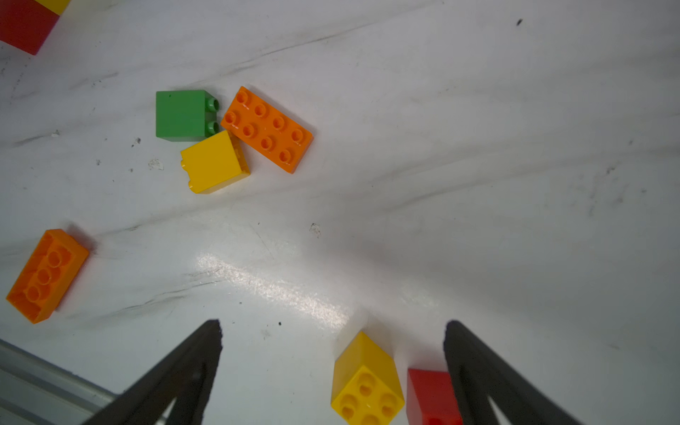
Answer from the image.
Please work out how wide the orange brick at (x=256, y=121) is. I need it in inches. The orange brick at (x=256, y=121) measures 1.2 in across.
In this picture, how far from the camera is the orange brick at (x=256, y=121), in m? The camera is separated from the orange brick at (x=256, y=121) by 0.177 m.
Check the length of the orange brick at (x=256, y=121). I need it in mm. From one end to the other, the orange brick at (x=256, y=121) is roughly 66 mm.
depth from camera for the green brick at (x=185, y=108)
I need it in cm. The range from the camera to the green brick at (x=185, y=108) is 17.4 cm.
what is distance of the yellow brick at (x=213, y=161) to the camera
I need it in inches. The yellow brick at (x=213, y=161) appears at a camera distance of 6.8 in.
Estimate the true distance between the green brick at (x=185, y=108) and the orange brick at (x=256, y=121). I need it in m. distance from the green brick at (x=185, y=108) to the orange brick at (x=256, y=121) is roughly 0.052 m
